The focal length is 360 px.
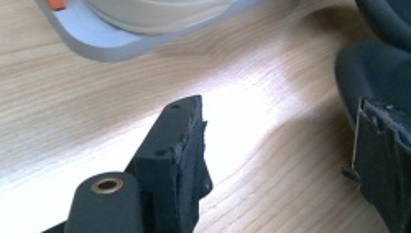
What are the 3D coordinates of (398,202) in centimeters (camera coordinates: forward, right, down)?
(7.9, 4.6, 2.0)

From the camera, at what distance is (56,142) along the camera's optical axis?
16.6 cm

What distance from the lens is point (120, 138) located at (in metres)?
0.174

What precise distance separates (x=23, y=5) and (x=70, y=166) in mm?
91

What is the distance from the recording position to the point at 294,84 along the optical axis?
21.8 centimetres

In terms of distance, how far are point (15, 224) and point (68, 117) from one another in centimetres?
5.0

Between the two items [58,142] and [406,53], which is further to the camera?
[406,53]

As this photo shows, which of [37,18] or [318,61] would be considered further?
[318,61]

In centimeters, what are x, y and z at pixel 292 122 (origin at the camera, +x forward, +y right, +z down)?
(20.4, 5.1, 0.3)

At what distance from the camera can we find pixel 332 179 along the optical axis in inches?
7.63

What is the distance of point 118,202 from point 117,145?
10.6 cm

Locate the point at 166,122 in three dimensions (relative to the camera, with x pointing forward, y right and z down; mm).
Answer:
(93, -10, 1)

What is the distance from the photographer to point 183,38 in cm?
21.1

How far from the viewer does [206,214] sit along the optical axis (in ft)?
0.550

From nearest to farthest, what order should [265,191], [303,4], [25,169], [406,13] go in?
[25,169], [265,191], [406,13], [303,4]

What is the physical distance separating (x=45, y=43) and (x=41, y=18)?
0.016m

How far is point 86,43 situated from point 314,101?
0.133 meters

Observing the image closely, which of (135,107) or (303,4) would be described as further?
(303,4)

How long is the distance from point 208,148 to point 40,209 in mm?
78

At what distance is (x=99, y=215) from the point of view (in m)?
0.065

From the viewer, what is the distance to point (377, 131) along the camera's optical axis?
93 mm

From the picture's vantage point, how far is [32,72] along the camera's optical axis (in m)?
0.177

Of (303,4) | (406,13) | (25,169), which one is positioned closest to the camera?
(25,169)
